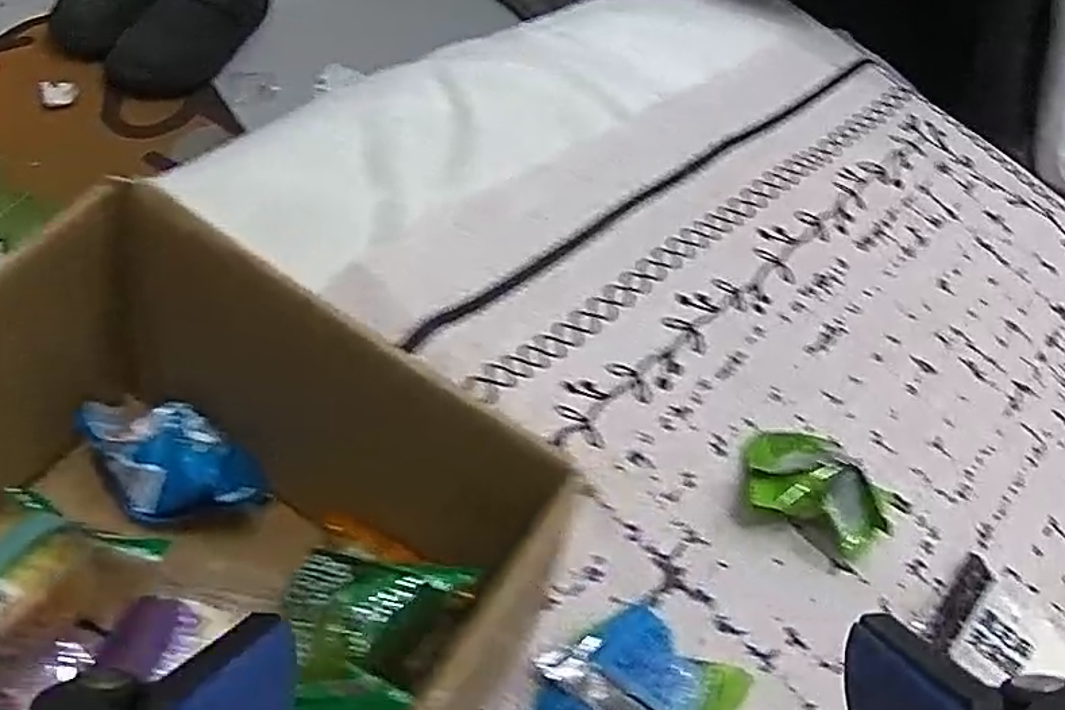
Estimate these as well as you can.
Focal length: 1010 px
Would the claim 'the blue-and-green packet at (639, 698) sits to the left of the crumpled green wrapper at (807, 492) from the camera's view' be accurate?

yes

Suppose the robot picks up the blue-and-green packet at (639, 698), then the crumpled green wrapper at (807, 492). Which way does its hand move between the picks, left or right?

right

